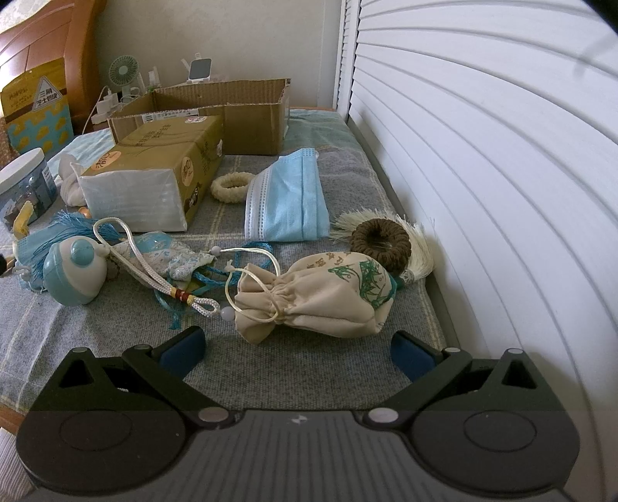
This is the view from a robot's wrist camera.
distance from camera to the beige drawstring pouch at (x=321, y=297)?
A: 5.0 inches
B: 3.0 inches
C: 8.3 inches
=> A
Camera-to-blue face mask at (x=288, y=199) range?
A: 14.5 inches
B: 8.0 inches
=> B
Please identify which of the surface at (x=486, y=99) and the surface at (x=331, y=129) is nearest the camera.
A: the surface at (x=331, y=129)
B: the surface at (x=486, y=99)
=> B
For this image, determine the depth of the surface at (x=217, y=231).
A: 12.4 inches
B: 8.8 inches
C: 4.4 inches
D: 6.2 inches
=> B
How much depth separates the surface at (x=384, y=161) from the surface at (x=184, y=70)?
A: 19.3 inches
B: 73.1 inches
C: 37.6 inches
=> A
